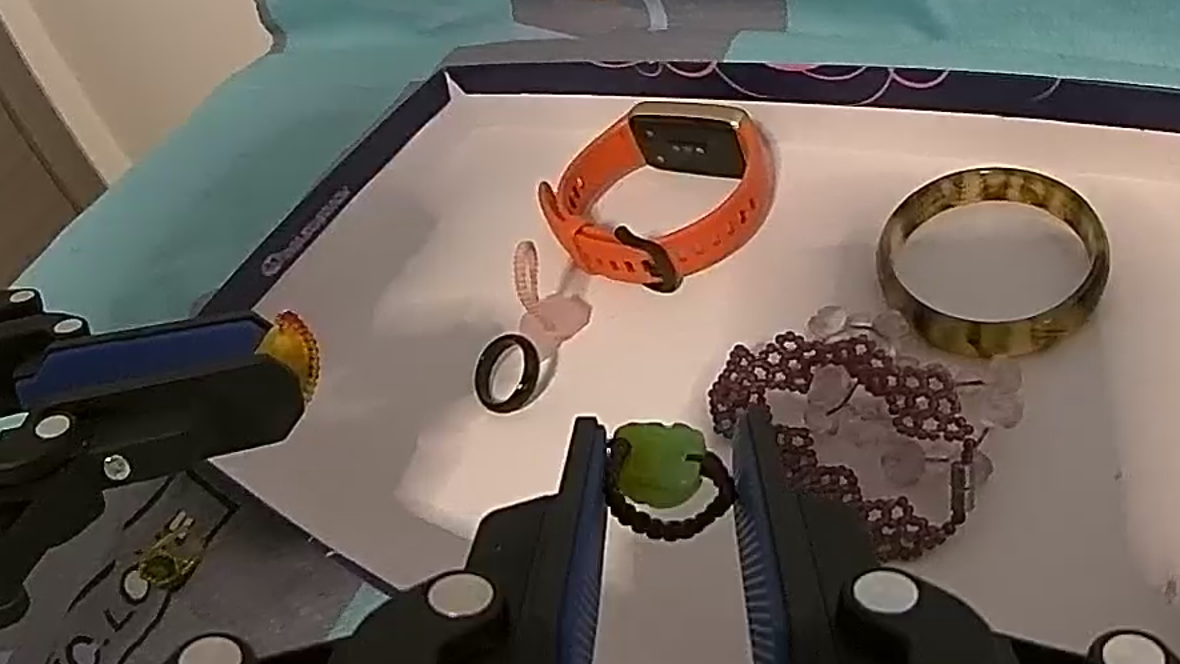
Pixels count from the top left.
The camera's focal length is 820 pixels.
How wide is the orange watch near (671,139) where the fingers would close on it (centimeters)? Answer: 6.8
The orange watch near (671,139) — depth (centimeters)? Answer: 26.4
